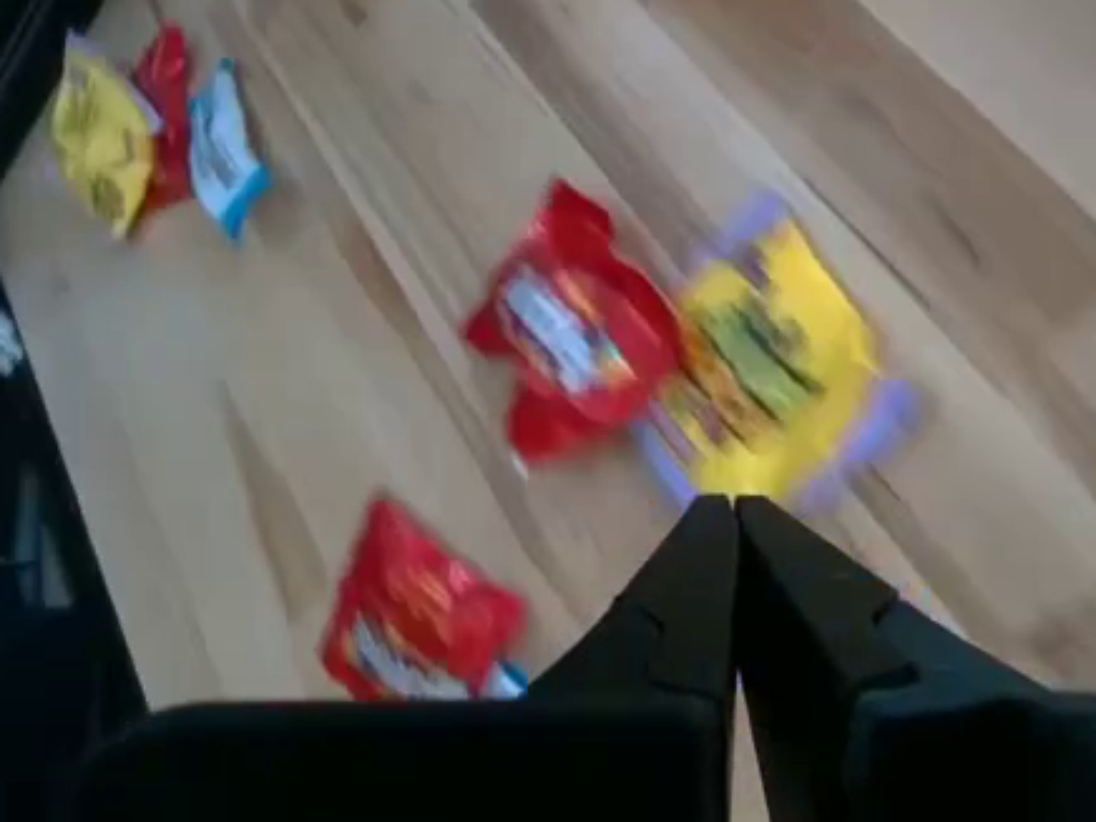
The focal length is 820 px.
Prompt: Answer right or left: where is the red packet at pixel 423,629 relative to the yellow candy packet at pixel 780,413 in the photo?
Response: left

Prompt: Looking at the gripper camera image, is the yellow candy packet at pixel 780,413 narrower than 40 millimeters?
Response: nope

Prompt: The yellow candy packet at pixel 780,413 doesn't move. Which direction in the frame, up or down, does the red packet at pixel 423,629 have to travel to reach it?
Response: up

